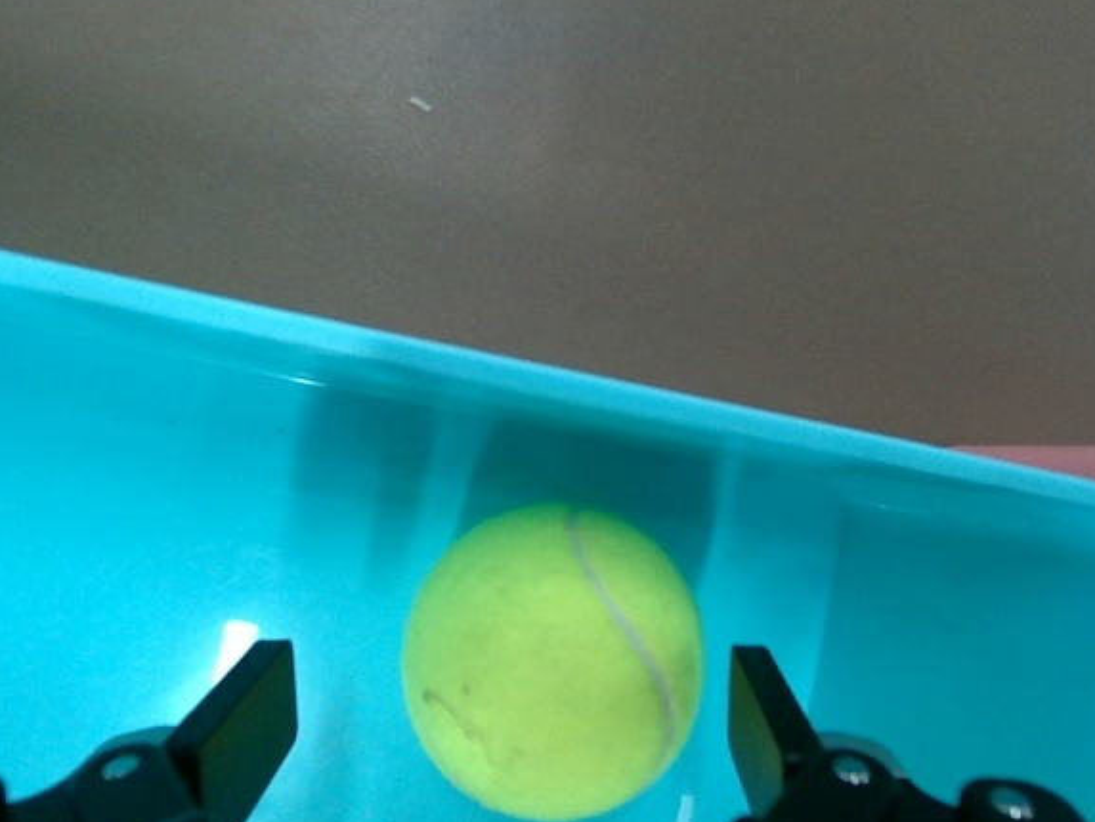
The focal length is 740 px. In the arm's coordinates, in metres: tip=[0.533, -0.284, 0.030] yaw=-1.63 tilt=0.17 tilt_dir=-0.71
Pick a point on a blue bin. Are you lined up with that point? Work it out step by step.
Blue bin: at (188, 467)
Going straight down, the gripper lands at: (519, 662)
Offset right in the picture ~ -0.083 m
Offset up in the picture ~ 0.043 m
Picture right, in the arm's axes = (cos(yaw), sin(yaw)) = (cos(-1.63), sin(-1.63)) = (-0.059, -0.998)
Picture up, in the arm's axes = (-sin(yaw), cos(yaw)) = (0.998, -0.059)
Move = offset right * picture right + offset up * picture up = -0.083 * (-0.059, -0.998) + 0.043 * (0.998, -0.059) = (0.048, 0.080) m
New position = tip + move = (0.533, -0.284) + (0.048, 0.080) = (0.581, -0.204) m
Distance to move = sqrt(0.048**2 + 0.080**2) = 0.093 m
Lined up (within 0.02 m)? 0.093 >= 0.02, so no
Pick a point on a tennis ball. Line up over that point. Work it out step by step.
Tennis ball: at (553, 648)
Going straight down, the gripper lands at: (519, 662)
Offset right in the picture ~ 0.005 m
Offset up in the picture ~ 0.010 m
Picture right, in the arm's axes = (cos(yaw), sin(yaw)) = (cos(-1.63), sin(-1.63)) = (-0.059, -0.998)
Picture up, in the arm's axes = (-sin(yaw), cos(yaw)) = (0.998, -0.059)
Move = offset right * picture right + offset up * picture up = 0.005 * (-0.059, -0.998) + 0.010 * (0.998, -0.059) = (0.010, -0.006) m
New position = tip + move = (0.533, -0.284) + (0.010, -0.006) = (0.543, -0.290) m
Distance to move = sqrt(0.010**2 + (-0.006)**2) = 0.012 m
Already lined up (within 0.02 m)? 0.012 < 0.02, so yes
